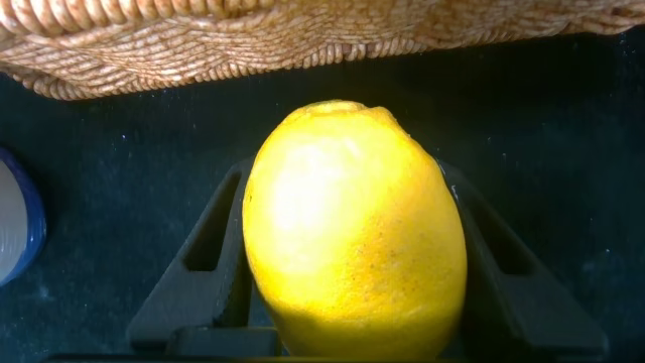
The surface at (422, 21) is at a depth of nine centimetres.
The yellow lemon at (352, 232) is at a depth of eight centimetres.
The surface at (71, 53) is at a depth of eight centimetres.
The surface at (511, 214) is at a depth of twelve centimetres.
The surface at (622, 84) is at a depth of twelve centimetres.
